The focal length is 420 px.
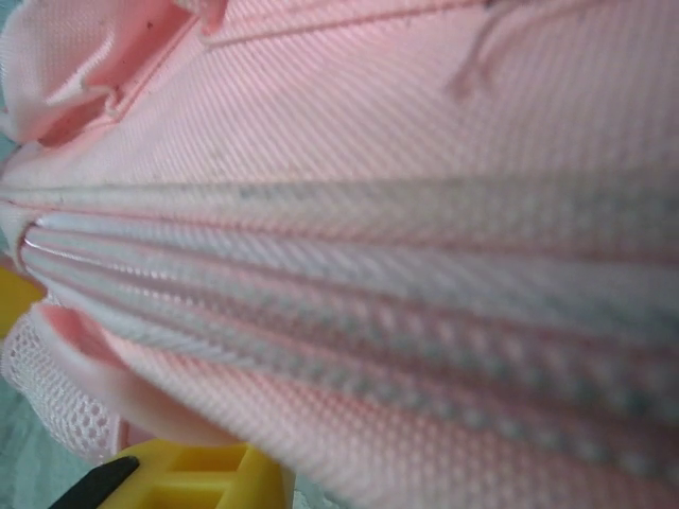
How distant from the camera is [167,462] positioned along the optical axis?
2.47 inches

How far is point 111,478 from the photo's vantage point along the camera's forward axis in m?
0.059

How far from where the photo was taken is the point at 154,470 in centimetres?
6.1

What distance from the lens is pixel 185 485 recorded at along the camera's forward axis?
58 millimetres

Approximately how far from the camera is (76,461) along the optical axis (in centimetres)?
22.0

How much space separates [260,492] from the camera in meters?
0.056

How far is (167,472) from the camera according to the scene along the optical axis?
0.060 metres

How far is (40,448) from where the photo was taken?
0.254m

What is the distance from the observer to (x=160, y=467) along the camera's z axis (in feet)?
0.202
